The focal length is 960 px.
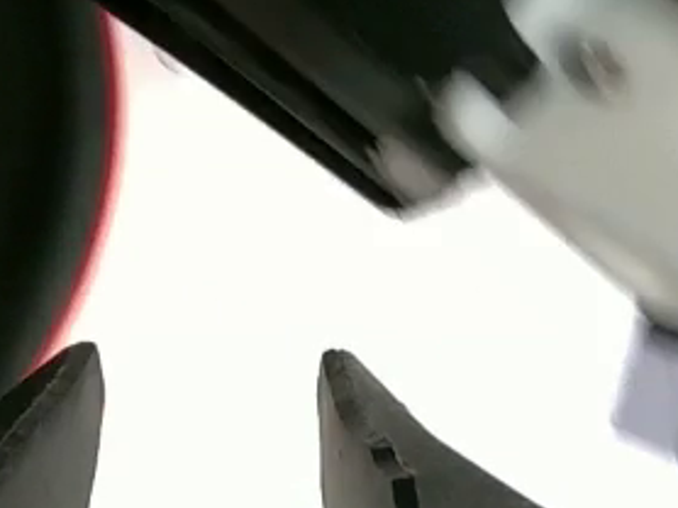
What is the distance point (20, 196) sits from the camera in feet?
0.613

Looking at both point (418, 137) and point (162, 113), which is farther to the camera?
point (162, 113)

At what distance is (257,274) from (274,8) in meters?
0.188

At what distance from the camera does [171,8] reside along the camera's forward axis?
0.113 m

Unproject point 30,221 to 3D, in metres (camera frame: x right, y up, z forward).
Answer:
(-0.062, 0.007, 0.188)

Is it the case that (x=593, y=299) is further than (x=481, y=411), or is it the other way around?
(x=593, y=299)

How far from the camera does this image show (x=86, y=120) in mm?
188

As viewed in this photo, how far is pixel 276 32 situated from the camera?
97mm

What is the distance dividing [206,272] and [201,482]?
73 millimetres

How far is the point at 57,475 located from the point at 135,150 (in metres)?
0.133

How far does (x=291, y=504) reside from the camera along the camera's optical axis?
0.332 metres

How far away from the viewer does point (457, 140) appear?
0.103 metres

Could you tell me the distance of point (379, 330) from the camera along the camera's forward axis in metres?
0.327

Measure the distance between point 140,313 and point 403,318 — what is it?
0.362 feet

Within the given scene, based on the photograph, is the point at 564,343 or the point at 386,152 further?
the point at 564,343

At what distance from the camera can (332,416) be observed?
129mm

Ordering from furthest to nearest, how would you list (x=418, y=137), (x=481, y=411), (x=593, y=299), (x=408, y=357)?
(x=593, y=299) > (x=481, y=411) > (x=408, y=357) > (x=418, y=137)

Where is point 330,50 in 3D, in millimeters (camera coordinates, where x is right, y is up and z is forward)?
(-1, 20, 96)

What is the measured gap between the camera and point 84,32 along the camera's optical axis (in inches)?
7.16

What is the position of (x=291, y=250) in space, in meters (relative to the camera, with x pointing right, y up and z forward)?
(-0.015, 0.001, 0.285)

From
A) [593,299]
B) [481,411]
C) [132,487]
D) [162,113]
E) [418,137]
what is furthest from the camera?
[593,299]

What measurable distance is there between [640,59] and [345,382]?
54mm

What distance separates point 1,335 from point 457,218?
0.183 m
